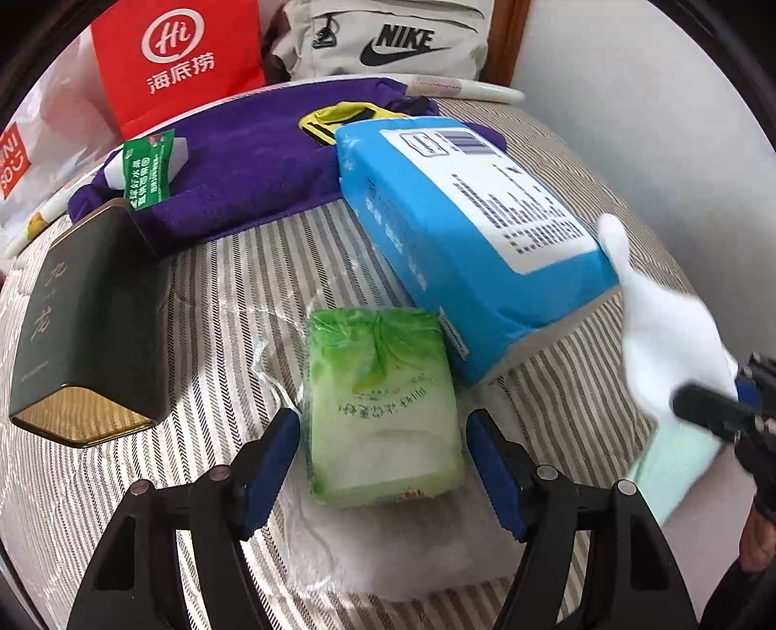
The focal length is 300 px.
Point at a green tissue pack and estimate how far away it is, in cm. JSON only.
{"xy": [381, 418], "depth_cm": 10.0}
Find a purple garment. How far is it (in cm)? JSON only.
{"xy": [270, 178], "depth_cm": 15.3}
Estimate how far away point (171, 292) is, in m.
0.150
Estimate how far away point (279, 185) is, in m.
0.159
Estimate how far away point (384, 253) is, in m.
0.159
